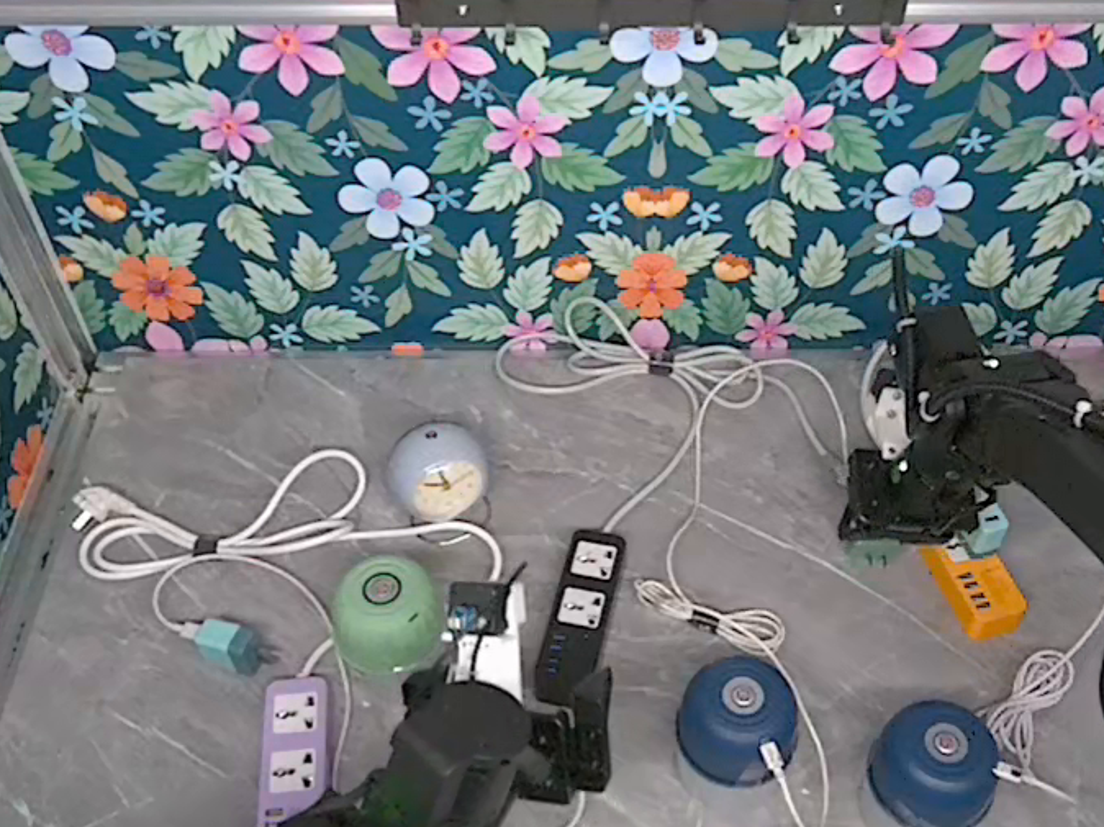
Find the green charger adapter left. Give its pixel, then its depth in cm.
(231, 647), 97.2 cm
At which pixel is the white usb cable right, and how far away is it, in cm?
(755, 624), 100.9 cm
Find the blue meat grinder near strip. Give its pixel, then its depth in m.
(729, 711), 0.857 m
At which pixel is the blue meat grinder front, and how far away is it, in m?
(931, 762), 0.832 m
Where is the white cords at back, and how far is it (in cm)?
(590, 351), 122.4 cm
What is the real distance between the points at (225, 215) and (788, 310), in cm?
55.9
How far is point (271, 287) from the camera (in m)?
1.20
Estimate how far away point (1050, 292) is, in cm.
120.9
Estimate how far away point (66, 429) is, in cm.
122.8
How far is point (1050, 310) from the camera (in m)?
1.22
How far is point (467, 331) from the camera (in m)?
1.25
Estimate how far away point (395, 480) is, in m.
1.05
